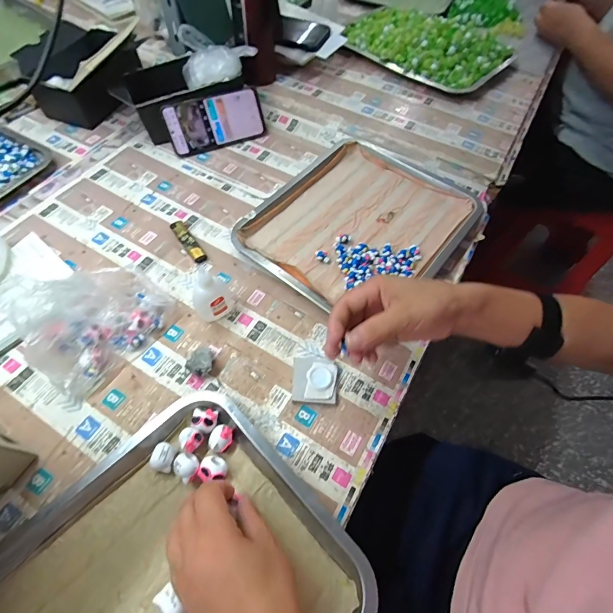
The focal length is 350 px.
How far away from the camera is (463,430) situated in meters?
1.068

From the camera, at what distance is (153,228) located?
20.43 inches

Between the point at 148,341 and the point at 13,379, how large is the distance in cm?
14.7

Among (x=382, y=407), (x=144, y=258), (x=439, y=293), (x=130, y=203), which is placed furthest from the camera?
(x=130, y=203)

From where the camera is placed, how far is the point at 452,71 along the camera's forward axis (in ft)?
2.114

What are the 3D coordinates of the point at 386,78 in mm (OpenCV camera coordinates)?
(151, -431, 670)

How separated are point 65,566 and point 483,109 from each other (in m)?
0.842

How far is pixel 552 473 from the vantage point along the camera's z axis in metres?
0.994

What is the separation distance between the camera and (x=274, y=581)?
0.810 feet

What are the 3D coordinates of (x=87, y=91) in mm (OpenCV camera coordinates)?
(-350, -344, 566)

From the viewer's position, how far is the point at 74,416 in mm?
378

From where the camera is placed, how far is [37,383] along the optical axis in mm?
397

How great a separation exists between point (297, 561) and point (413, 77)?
76.7 cm

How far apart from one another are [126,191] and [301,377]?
1.347ft

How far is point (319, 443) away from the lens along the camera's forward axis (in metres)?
0.373

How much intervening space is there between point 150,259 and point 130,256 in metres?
0.029

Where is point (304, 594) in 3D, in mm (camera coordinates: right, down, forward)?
(-2, 248, 305)

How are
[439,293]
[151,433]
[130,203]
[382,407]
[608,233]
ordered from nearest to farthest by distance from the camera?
[439,293]
[151,433]
[382,407]
[130,203]
[608,233]

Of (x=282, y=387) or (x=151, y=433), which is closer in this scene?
(x=151, y=433)

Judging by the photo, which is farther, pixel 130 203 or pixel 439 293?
pixel 130 203

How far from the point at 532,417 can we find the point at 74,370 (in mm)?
1167

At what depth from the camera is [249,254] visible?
47.5 centimetres

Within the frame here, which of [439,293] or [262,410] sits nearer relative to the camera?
[439,293]
